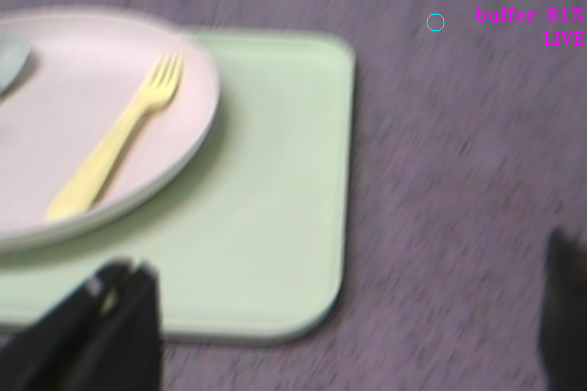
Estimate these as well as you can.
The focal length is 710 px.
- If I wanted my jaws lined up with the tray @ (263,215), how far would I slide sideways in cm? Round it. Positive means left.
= 4
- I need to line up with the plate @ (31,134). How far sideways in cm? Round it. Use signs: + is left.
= 19
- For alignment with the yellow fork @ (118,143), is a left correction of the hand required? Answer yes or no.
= yes
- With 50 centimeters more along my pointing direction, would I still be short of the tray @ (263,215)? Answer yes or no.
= no
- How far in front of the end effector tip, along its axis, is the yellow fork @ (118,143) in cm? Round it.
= 30
